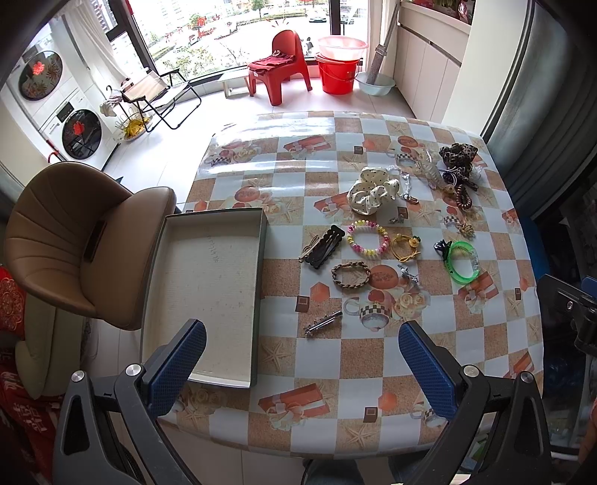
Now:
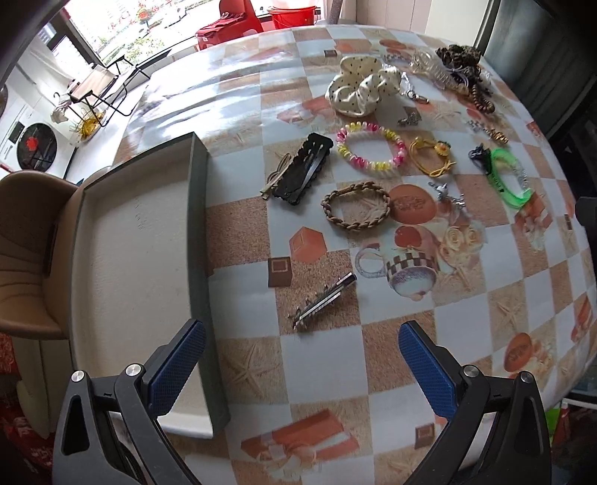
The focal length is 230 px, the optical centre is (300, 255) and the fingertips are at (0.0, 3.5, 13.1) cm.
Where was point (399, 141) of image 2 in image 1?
[386, 236]
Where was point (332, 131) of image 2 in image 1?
[346, 223]
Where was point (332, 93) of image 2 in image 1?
[351, 194]
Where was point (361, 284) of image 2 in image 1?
[344, 317]
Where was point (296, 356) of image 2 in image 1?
[304, 350]
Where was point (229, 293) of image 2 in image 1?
[271, 311]
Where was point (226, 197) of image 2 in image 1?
[276, 255]
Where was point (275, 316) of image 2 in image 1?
[296, 327]
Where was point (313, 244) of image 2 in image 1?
[322, 292]
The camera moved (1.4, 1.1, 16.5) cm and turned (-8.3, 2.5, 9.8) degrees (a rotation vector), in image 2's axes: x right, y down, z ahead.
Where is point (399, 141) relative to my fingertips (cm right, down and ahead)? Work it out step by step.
Same point in image 1: (386, 236)
Lens distortion: too large to triangulate
Depth by eye ≈ 20.4 cm
Right of the camera ≈ 10.4 cm
Down from the camera ≈ -11.9 cm
Offset = (right, down, depth) - fingertips = (10.4, -11.9, 20.4) - (0.0, 3.5, 13.1) = (10.4, -15.4, 7.3) cm
Between the fingers? no
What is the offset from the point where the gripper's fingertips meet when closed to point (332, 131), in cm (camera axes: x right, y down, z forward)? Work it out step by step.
Same point in image 1: (346, 223)
Lens distortion: too large to triangulate
Depth by eye ≈ 22.1 cm
Right of the camera ≈ 3.4 cm
Down from the camera ≈ -13.3 cm
Offset = (right, down, depth) - fingertips = (3.4, -13.3, 22.1) - (0.0, 3.5, 13.1) = (3.4, -16.8, 9.0) cm
Between the fingers? no
